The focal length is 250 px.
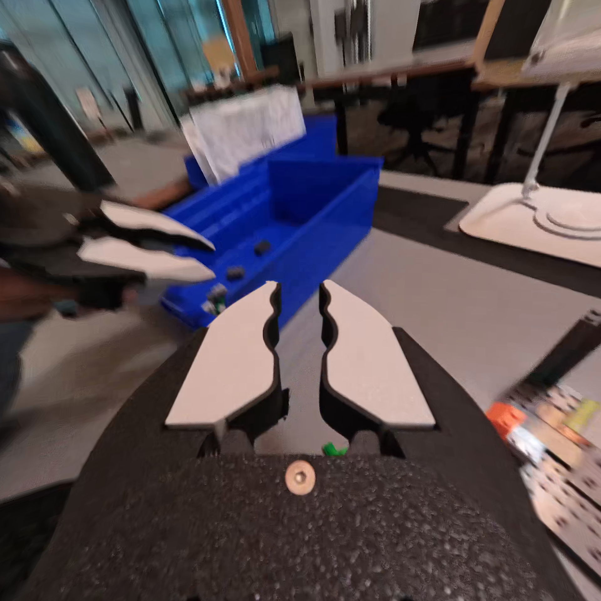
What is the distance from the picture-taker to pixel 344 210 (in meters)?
0.287

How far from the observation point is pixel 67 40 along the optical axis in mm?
4188

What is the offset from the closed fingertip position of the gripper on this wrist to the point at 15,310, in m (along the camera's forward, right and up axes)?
(0.045, -0.215, -0.016)

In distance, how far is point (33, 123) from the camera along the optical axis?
1.768ft

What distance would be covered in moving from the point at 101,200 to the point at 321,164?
11.20 inches

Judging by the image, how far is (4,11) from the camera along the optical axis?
372.0cm

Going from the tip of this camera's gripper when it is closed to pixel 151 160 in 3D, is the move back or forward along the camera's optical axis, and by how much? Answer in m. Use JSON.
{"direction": "forward", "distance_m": 0.657}

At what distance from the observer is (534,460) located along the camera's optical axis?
0.151m

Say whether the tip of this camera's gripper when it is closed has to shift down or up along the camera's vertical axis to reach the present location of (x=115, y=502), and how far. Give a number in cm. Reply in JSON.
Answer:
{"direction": "down", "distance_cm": 4.8}

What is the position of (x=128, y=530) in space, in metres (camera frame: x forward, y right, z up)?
(0.043, -0.029, -0.039)

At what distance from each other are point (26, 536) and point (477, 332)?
0.392m

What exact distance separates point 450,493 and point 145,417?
70mm

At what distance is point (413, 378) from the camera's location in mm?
75

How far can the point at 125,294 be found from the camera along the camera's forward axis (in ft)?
0.667

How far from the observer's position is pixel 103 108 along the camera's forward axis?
189.46 inches

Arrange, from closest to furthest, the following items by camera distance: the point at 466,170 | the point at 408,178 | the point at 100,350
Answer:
the point at 100,350, the point at 408,178, the point at 466,170

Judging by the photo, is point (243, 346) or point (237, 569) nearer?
point (237, 569)

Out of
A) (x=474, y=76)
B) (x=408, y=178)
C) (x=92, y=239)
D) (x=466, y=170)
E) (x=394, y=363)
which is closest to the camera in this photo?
(x=394, y=363)

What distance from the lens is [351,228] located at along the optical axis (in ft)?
1.075

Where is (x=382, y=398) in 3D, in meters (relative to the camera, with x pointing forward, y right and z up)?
(0.069, 0.022, -0.027)

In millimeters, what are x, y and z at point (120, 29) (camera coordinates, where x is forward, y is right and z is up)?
(4445, -3170, 4770)

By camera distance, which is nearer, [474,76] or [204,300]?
[204,300]

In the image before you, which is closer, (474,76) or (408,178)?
(408,178)

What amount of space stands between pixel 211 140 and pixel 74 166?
382mm

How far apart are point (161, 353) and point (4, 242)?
0.178m

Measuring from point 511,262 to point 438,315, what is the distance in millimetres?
124

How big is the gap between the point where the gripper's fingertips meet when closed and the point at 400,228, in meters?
0.306
